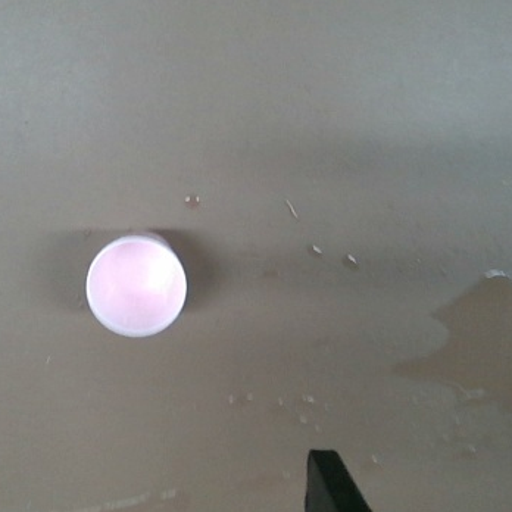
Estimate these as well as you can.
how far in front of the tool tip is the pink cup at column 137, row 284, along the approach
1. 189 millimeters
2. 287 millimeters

2.

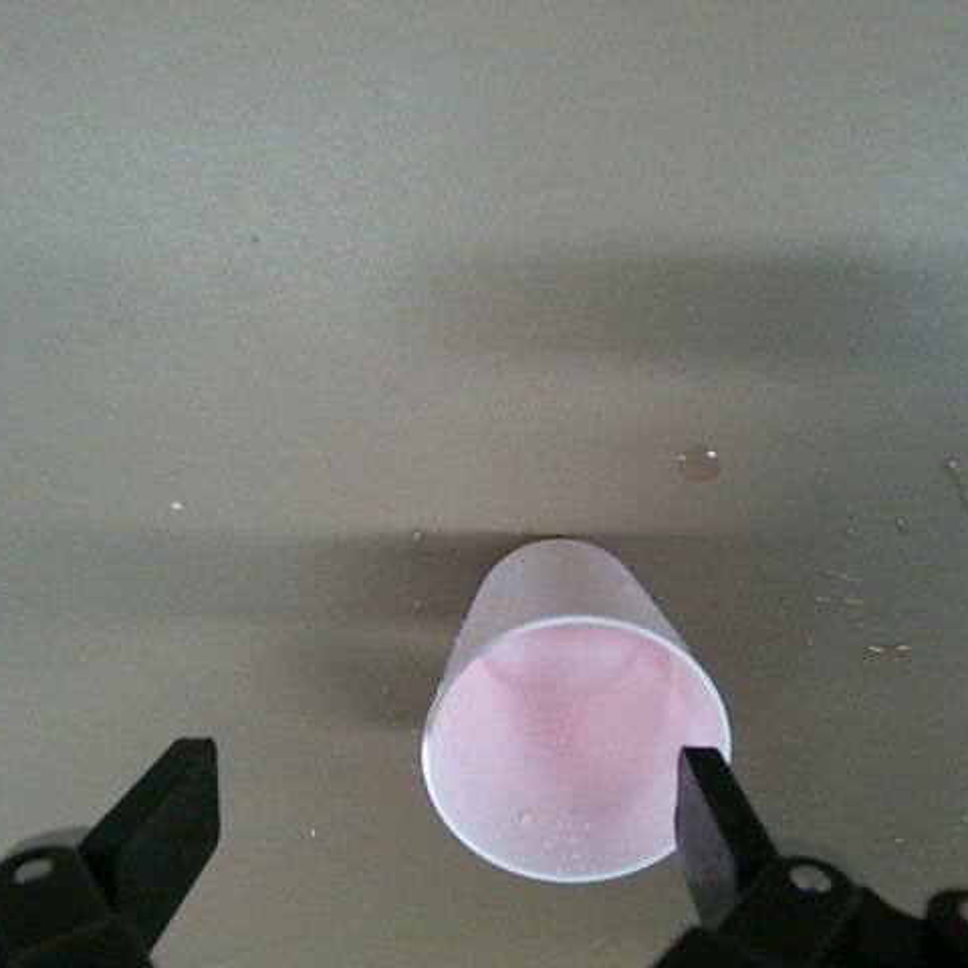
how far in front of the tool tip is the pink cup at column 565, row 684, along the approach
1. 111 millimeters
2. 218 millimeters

1.

